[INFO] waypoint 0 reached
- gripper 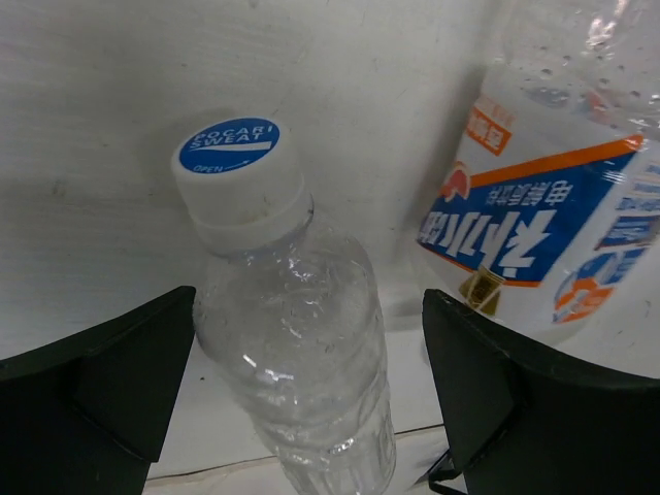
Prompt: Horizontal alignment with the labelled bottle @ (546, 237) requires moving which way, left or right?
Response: right

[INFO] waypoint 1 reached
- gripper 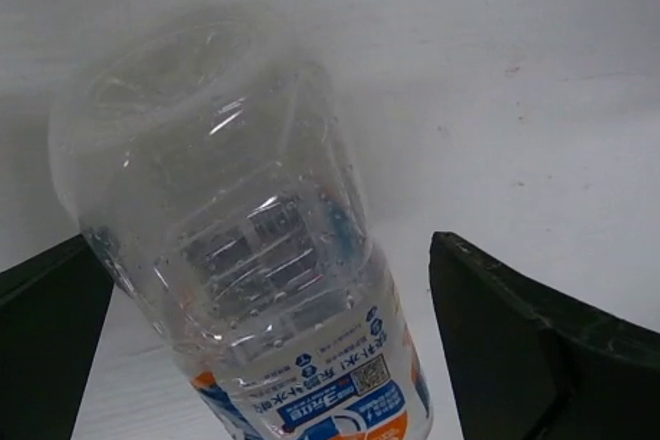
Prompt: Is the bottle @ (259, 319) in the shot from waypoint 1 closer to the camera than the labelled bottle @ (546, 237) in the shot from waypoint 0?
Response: no

